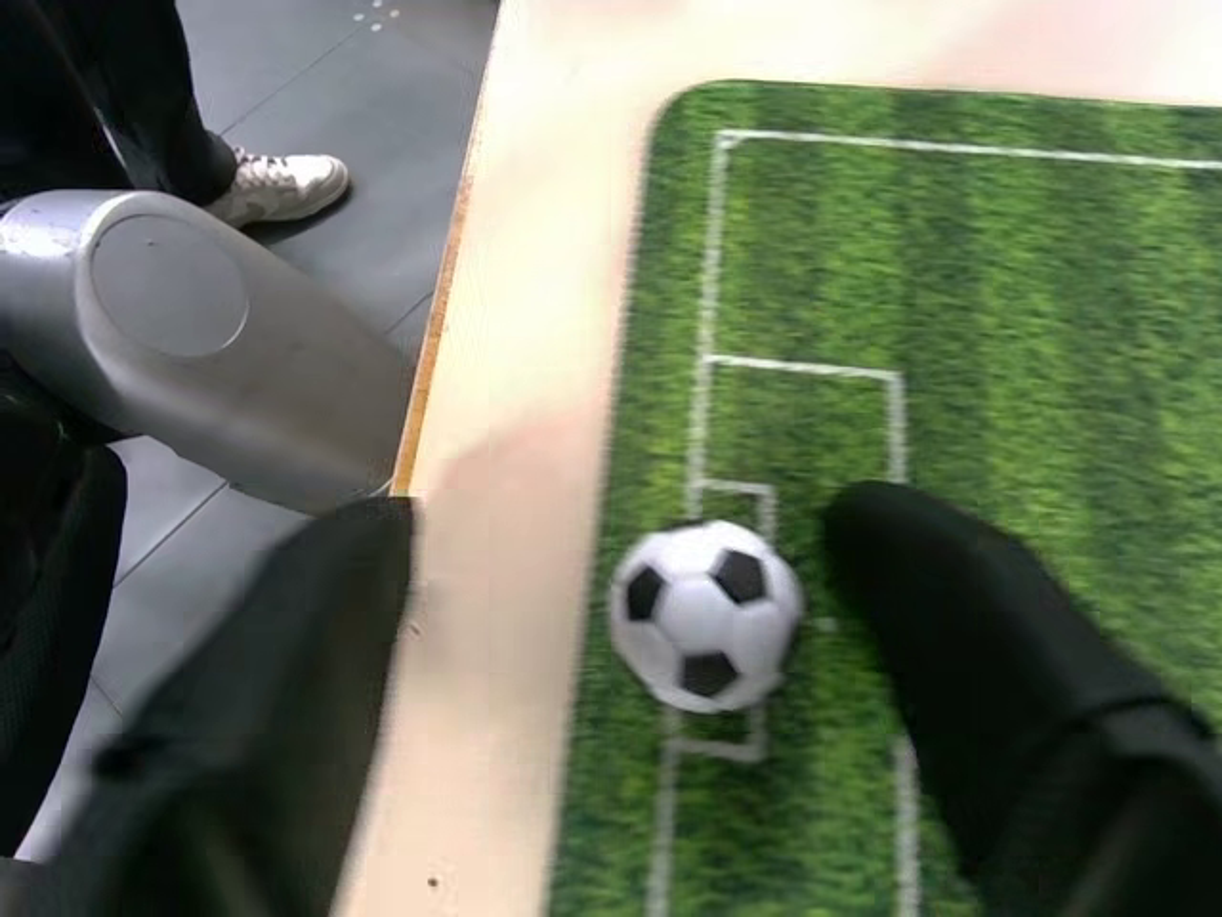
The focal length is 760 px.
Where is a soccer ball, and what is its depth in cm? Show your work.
Pixel: (701, 602)
Edges: (610, 617), (800, 617)
Size in the image = 800 - 610 = 190 px
Physical size ≈ 2.4 cm
Distance from the camera = focal length × physical size / size in the image = 760 × 2.4 / 190 = 9.6 cm
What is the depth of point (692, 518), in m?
0.112
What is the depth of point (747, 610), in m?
0.091
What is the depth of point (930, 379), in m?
0.118
